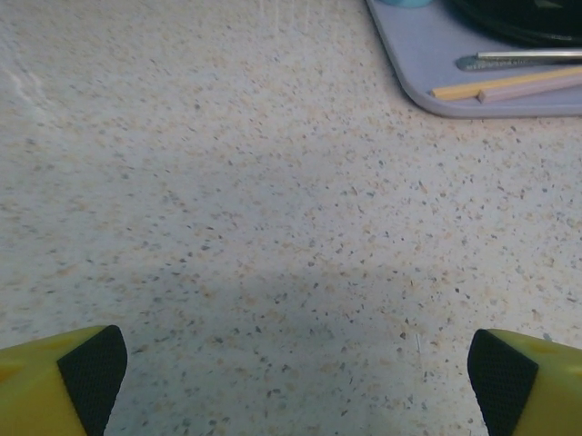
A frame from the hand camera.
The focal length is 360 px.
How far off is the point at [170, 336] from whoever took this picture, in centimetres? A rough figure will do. I'd say 15 cm.
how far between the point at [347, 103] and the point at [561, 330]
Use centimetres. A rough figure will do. Looks like 18 cm.
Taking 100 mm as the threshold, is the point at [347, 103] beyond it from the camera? Yes
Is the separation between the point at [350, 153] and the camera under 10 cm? No
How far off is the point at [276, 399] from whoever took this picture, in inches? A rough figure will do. Roughly 5 in.
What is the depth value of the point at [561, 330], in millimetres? The depth is 157 mm.
